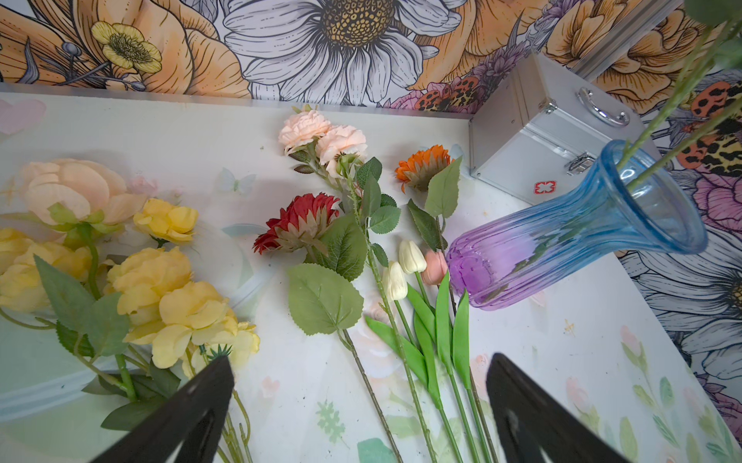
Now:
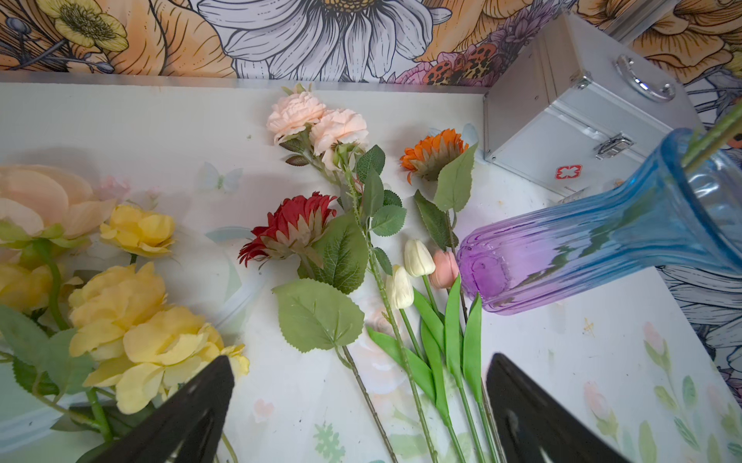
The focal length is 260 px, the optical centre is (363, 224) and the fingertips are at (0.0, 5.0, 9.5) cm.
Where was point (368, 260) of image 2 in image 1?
[367, 255]
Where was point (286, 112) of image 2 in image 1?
[297, 126]
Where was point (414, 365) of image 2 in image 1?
[408, 352]
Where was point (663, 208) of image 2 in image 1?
[605, 200]
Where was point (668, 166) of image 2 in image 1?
[605, 167]
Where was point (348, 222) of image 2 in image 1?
[349, 221]
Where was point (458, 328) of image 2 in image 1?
[448, 320]
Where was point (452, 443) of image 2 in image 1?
[444, 426]
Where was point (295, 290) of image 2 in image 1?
[304, 273]
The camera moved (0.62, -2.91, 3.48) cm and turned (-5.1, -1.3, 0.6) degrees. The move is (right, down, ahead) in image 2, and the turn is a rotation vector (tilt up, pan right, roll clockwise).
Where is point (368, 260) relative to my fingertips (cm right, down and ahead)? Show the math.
Match in image 1: (367, 255)
Lens distortion: small
Corrected for the turn = (367, 255) rotated by (5.1, 1.3, -0.6) degrees = (373, 232)
Disparity in y = 232 - 260 = -28 px
Pixels from centre = 232 - 224 = 8 px
Depth = (focal length * move down - pixels from centre * move ahead) / disparity = (260 * (-2.91) - 8 * 3.48) / (-28) = (-756.6 - 27.84) / (-28) = -784.44 / (-28) = 28.0 cm
Right of the camera ≈ 0.6 cm
Down from the camera ≈ 3.6 cm
Offset = (right, down, depth) - fingertips = (0.6, 3.6, 28.0) - (0.0, 5.0, 9.5) = (0.6, -1.4, 18.5) cm
Between the fingers? no
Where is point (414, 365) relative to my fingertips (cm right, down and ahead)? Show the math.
Match in image 1: (408, 352)
Lens distortion: small
Corrected for the turn = (408, 352) rotated by (5.1, 1.3, -0.6) degrees = (413, 324)
Disparity in y = 324 - 365 = -41 px
Pixels from centre = 324 - 224 = 100 px
Depth = (focal length * move down - pixels from centre * move ahead) / disparity = (260 * (-2.91) - 100 * 3.48) / (-41) = (-756.6 - 348) / (-41) = -1104.6 / (-41) = 26.9 cm
Right of the camera ≈ 5.3 cm
Down from the camera ≈ 13.8 cm
Offset = (right, down, depth) - fingertips = (5.3, 13.8, 26.9) - (0.0, 5.0, 9.5) = (5.3, 8.8, 17.4) cm
Between the fingers? no
